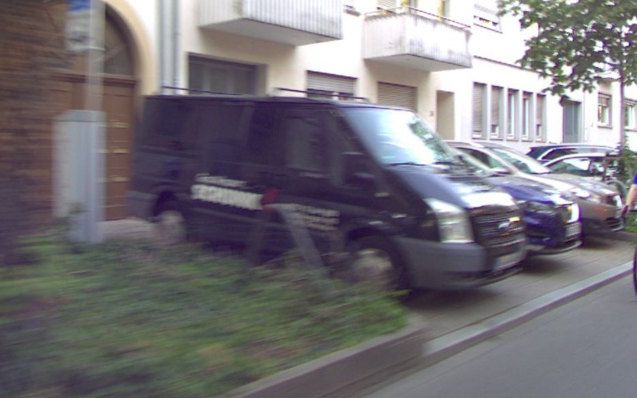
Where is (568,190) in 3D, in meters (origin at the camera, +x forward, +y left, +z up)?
(9.42, -3.16, 0.13)

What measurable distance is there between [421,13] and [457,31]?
198 cm

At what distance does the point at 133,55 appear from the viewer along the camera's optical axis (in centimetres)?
1133

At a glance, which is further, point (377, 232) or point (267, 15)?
point (267, 15)

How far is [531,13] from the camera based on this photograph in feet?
44.7

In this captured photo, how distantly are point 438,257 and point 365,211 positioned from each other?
0.81 m

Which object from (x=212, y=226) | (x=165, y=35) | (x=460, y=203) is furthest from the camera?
(x=165, y=35)

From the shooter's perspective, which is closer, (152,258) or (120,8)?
(152,258)

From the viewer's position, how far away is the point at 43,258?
661cm

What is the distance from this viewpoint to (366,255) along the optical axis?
6.70m

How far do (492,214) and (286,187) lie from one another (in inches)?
80.1

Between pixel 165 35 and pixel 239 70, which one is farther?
pixel 239 70

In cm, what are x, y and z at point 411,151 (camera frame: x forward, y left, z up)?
(734, -95, 49)

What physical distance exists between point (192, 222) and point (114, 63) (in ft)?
17.5

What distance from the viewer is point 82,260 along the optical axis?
668 cm

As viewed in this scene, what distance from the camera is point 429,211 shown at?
638cm

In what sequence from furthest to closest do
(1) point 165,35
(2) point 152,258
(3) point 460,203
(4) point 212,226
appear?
(1) point 165,35 → (4) point 212,226 → (2) point 152,258 → (3) point 460,203

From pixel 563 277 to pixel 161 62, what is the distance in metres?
7.04

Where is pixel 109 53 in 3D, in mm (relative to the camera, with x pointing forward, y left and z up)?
(12067, 3899, 2625)

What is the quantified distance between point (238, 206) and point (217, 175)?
1.64 feet

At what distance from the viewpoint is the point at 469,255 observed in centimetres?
642

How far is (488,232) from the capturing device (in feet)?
21.8

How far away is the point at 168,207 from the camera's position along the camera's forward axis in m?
8.44
